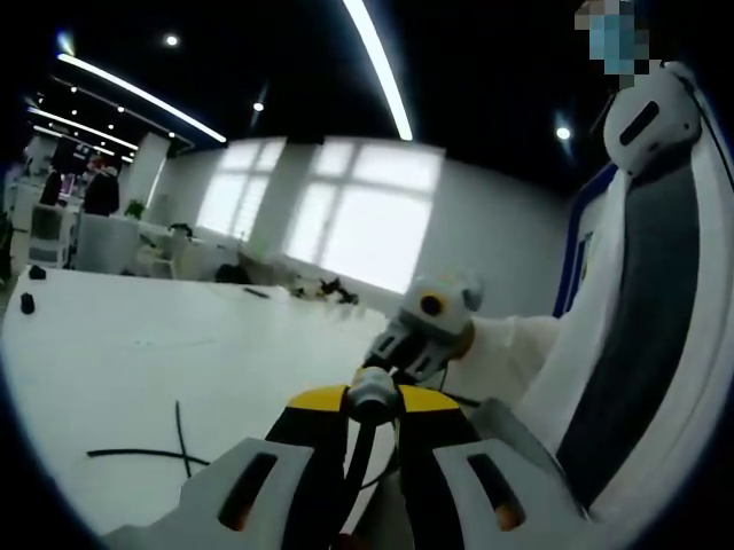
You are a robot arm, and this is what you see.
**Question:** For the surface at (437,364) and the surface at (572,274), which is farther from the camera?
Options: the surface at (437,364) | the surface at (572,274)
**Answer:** the surface at (572,274)

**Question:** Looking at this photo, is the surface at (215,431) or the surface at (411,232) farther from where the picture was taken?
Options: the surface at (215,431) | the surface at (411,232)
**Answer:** the surface at (411,232)

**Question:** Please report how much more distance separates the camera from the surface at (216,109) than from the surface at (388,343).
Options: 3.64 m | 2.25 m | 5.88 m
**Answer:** 2.25 m

